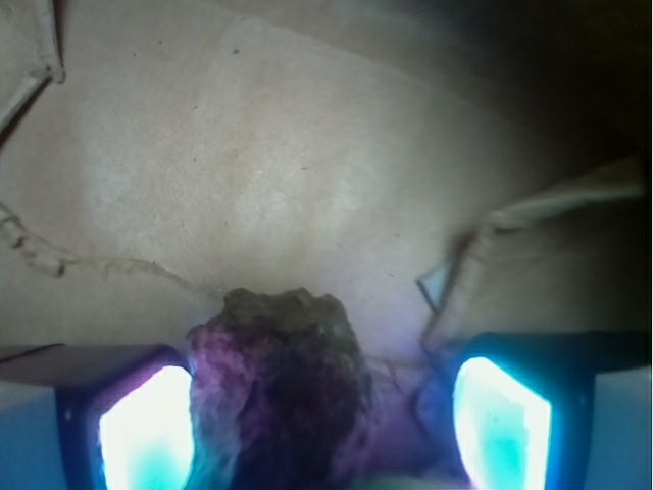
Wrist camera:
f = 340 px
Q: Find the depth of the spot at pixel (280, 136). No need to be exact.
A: about 7 cm
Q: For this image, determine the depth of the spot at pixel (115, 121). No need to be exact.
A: about 7 cm
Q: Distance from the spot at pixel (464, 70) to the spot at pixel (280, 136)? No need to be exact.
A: about 5 cm
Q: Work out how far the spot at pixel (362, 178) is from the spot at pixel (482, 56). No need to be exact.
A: about 4 cm
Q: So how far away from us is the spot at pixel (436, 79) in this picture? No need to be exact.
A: about 8 cm
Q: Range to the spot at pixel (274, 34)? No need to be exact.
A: about 7 cm
